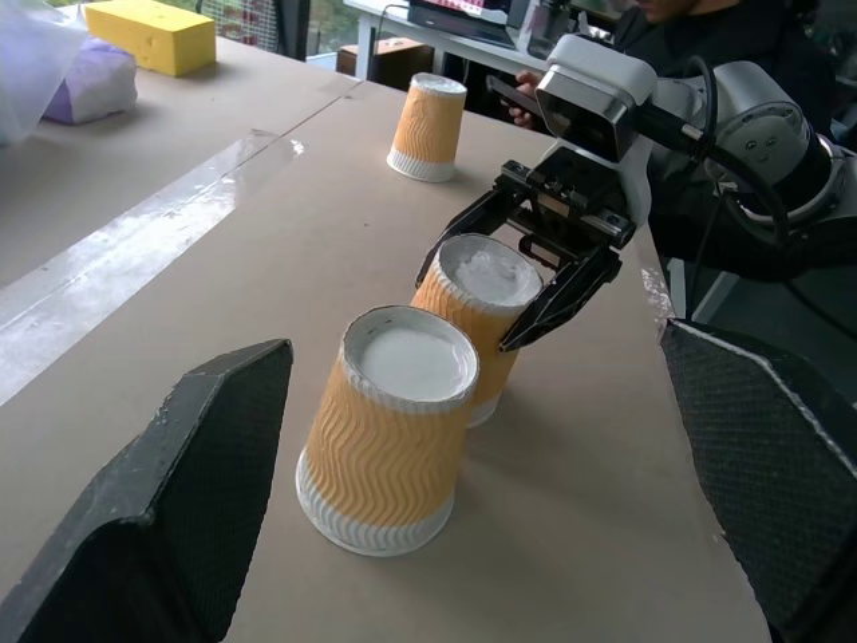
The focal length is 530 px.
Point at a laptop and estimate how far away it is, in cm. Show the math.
Position in the image: (484, 20)
Edges: (418, 24), (521, 24)
Size in pixels = 521 - 418 = 103 px
Real size ≈ 26.8 cm
Distance = focal length · real size / size in pixels = 530 · 26.8 / 103 = 137.9 cm
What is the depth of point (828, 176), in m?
0.33
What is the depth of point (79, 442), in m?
0.23
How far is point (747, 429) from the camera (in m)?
0.07
